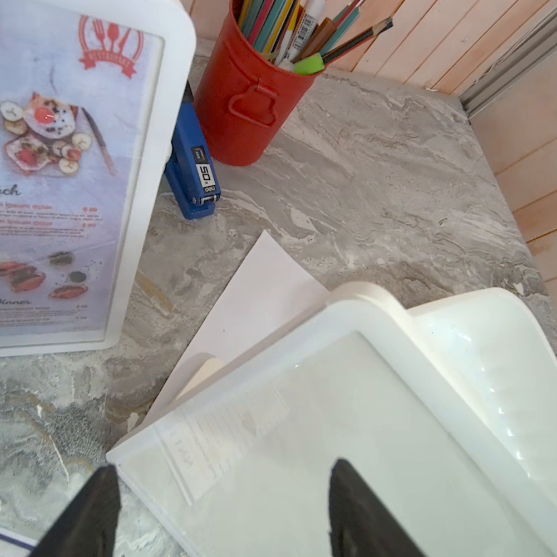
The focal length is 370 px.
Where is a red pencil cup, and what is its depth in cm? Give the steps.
Location: (249, 94)
Opposite edges: (209, 58), (289, 115)
Apparent span = √((289 - 209)² + (115 - 58)²) = 98 px
Real span ≈ 8.2 cm
Distance from the camera = focal length × real span / apparent span = 370 × 8.2 / 98 = 31.0 cm
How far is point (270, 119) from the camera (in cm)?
33.1
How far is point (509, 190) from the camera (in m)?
0.635
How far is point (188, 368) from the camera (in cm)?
29.3
